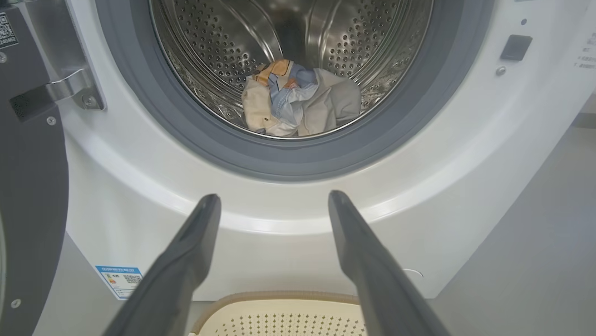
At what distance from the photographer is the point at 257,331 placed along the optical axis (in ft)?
1.39

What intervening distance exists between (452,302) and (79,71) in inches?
25.77

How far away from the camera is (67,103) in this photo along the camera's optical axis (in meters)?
0.23

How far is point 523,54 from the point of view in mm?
240

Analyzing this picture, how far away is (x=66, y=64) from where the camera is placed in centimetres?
20.7

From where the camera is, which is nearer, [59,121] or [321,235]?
[59,121]

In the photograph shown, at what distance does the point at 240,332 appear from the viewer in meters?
0.42

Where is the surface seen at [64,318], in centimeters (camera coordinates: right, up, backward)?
(-40.5, -26.3, -45.1)

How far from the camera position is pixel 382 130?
0.30 m

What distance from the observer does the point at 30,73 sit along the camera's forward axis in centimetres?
17.7

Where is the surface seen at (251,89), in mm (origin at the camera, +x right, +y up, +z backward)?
(-70, 118, -404)

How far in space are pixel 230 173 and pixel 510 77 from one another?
29.9cm

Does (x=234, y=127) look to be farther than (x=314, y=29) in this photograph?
No

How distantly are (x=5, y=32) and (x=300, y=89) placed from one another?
305mm

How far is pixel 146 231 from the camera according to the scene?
1.164ft

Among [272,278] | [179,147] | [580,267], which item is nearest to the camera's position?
[179,147]

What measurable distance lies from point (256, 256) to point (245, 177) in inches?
5.36

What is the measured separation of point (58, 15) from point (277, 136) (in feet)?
0.85

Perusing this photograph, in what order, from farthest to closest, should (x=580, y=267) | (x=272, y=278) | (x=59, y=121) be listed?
(x=580, y=267), (x=272, y=278), (x=59, y=121)

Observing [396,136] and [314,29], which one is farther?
[314,29]

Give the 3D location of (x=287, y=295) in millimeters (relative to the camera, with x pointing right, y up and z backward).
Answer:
(-14, -177, -390)

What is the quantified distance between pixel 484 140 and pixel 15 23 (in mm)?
415

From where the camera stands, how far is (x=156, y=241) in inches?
14.59
